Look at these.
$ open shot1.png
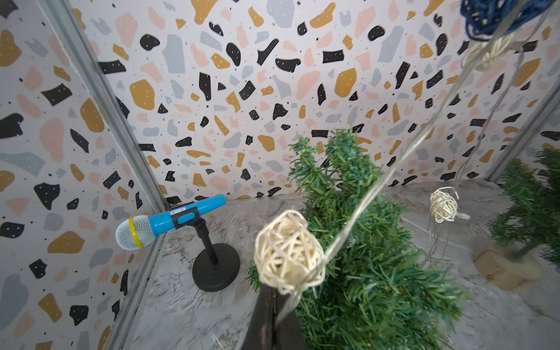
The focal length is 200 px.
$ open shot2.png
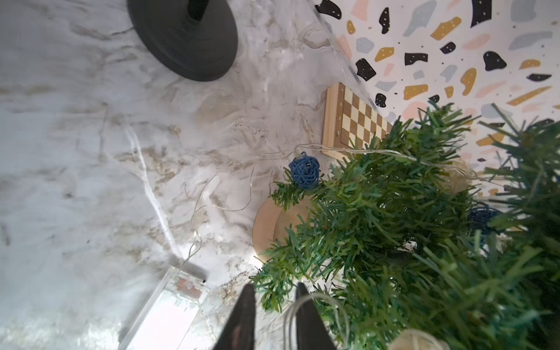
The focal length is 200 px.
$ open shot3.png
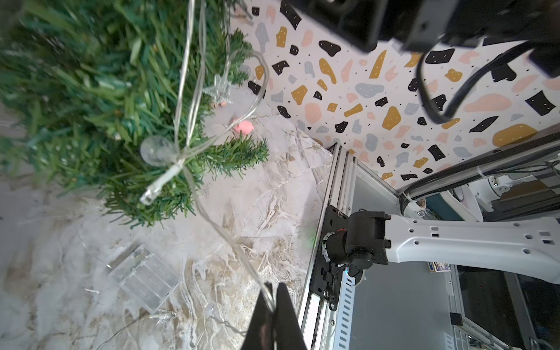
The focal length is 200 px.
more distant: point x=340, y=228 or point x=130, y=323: point x=340, y=228
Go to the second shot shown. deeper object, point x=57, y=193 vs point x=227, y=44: point x=227, y=44
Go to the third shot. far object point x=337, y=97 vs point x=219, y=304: point x=337, y=97
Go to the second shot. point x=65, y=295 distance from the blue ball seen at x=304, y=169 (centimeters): 23.1
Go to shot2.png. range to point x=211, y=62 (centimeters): 23.2
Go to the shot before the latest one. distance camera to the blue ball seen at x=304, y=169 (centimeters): 18.5
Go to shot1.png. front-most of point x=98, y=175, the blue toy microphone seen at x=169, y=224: blue toy microphone seen at x=169, y=224
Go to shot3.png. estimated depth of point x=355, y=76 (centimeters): 46.6
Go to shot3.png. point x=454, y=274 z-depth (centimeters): 67.3
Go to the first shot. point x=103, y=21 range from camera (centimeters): 39.3
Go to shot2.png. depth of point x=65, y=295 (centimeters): 16.7
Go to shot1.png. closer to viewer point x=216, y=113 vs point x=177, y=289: point x=177, y=289
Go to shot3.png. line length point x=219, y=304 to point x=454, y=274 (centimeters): 79.9
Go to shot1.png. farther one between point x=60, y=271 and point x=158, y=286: point x=158, y=286
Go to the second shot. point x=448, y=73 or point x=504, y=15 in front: point x=504, y=15
